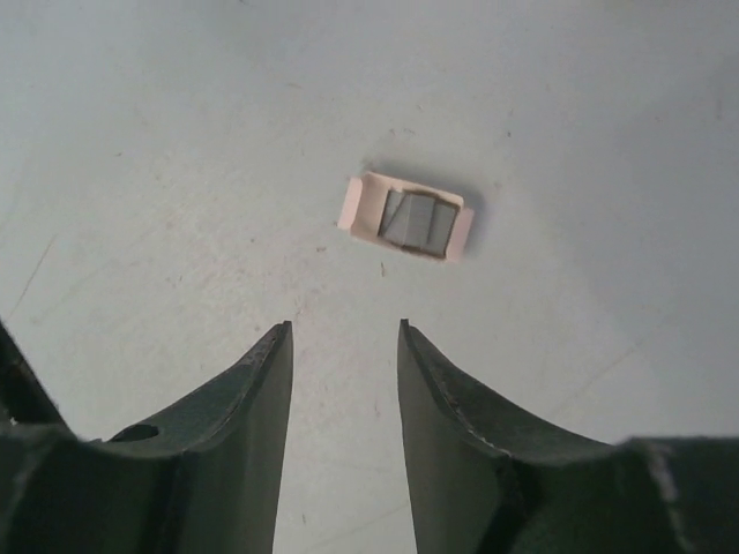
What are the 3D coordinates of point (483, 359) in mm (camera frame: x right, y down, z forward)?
(62, 45, 277)

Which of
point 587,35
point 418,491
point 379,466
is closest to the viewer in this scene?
point 418,491

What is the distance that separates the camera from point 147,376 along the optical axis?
0.316 meters

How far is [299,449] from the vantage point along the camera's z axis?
0.993 ft

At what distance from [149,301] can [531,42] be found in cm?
26.5

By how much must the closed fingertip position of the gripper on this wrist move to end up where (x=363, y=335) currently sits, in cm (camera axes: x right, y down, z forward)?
(0.4, 1.7, 13.8)

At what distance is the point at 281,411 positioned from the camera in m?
0.117

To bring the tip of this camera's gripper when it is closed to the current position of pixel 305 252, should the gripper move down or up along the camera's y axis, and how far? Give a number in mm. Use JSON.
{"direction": "up", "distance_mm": 31}

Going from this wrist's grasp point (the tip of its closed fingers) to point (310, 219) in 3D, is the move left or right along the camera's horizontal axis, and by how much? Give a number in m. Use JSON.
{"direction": "left", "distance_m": 0.027}

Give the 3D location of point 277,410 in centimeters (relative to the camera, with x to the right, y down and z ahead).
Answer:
(-2.1, 3.0, 11.0)

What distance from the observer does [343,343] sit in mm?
290

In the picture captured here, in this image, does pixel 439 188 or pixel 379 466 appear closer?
pixel 439 188

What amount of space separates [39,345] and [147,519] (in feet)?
1.137

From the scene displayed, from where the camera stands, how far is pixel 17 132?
1.024 ft

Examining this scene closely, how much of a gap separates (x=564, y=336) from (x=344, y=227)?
13.0 cm

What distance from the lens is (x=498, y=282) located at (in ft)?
0.890

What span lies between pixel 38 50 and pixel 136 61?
7.1 centimetres

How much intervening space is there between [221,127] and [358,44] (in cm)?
9.2

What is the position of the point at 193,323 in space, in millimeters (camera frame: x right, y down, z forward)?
(-110, 29, 305)

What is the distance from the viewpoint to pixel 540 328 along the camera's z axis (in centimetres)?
27.0

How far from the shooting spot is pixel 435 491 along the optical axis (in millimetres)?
85

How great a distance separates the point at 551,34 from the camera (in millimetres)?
253

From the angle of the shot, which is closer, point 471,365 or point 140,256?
point 471,365

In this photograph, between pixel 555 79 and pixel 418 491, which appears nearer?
pixel 418 491

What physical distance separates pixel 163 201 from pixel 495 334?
0.211 m

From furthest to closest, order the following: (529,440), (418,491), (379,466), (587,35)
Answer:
(379,466)
(587,35)
(418,491)
(529,440)

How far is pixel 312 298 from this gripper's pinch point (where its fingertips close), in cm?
14.3
